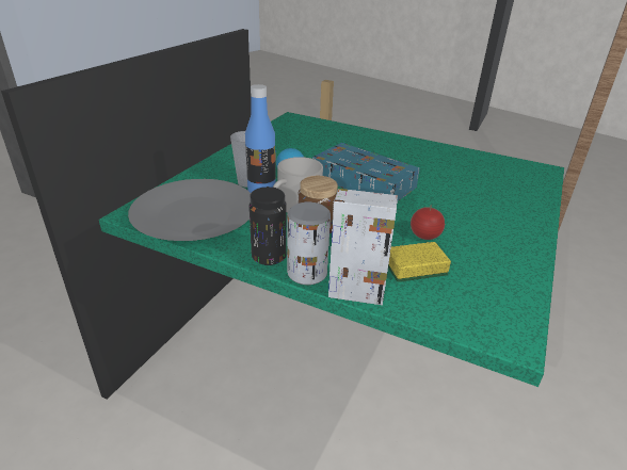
Q1. what is distance of the plate near (x=191, y=210) to the camera
Measure in inches. No need to be exact. Reply in plain English.
A1. From the viewpoint of this photo, the plate near (x=191, y=210) is 37 inches away.

Q2. Does the bottle near (x=259, y=143) or the jar near (x=268, y=225) sit farther from the camera? Reply in plain English.
A2. Of the bottle near (x=259, y=143) and the jar near (x=268, y=225), the more remote from the camera is the bottle.

Q3. Nearer to camera: the spot at pixel (x=496, y=259), or the spot at pixel (x=108, y=328)? Reply in plain English.
A3. For the spot at pixel (x=496, y=259) versus the spot at pixel (x=108, y=328), closer to the camera is the spot at pixel (x=496, y=259).

Q4. Which one is deeper in the image, the spot at pixel (x=237, y=187) or the box near (x=360, y=245)? Reply in plain English.
A4. Between the box near (x=360, y=245) and the spot at pixel (x=237, y=187), the greater distance from the camera belongs to the spot at pixel (x=237, y=187).

Q5. Say the depth of the spot at pixel (x=331, y=419). Measure in inches. No need to be exact. Reply in plain English.
A5. The camera is separated from the spot at pixel (x=331, y=419) by 50 inches.

